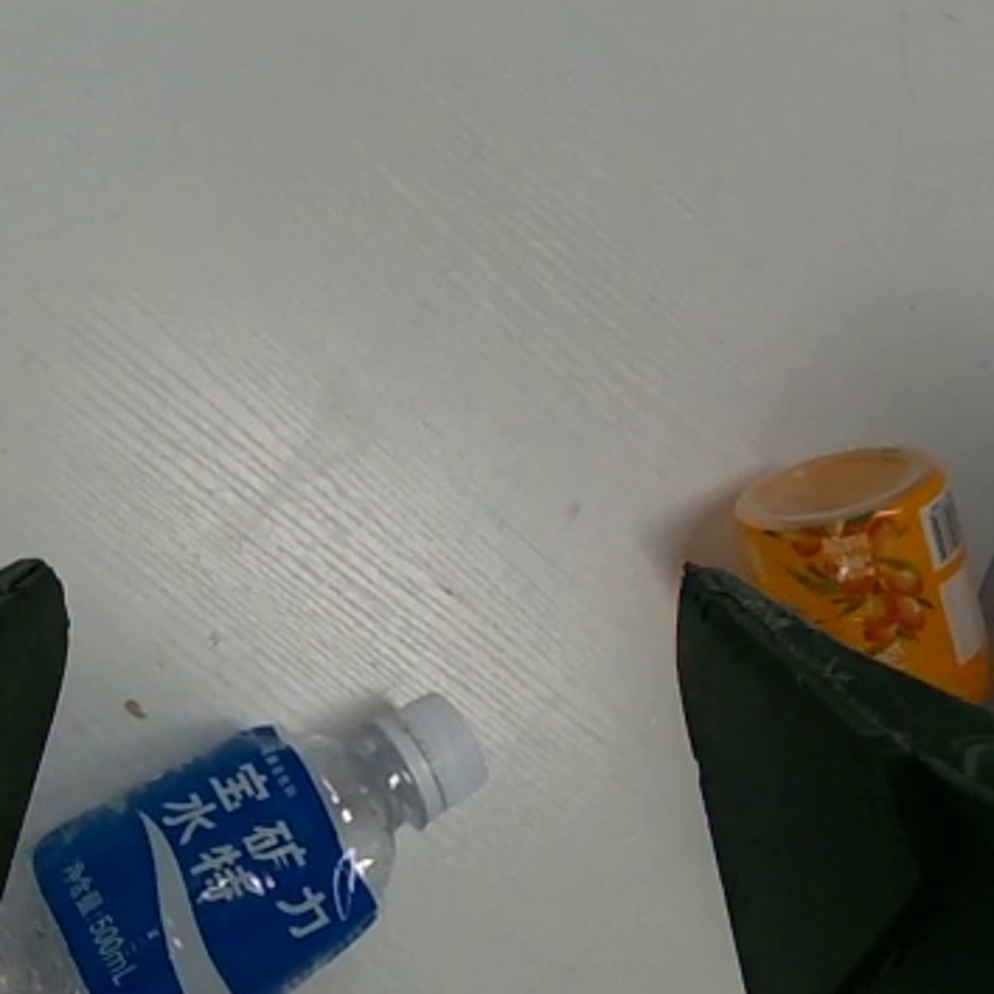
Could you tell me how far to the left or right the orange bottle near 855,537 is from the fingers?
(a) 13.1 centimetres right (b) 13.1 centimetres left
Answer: a
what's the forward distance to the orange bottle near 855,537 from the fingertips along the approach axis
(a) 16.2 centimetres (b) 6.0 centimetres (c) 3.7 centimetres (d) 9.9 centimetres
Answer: d
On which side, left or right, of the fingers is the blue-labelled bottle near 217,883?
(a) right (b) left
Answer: b
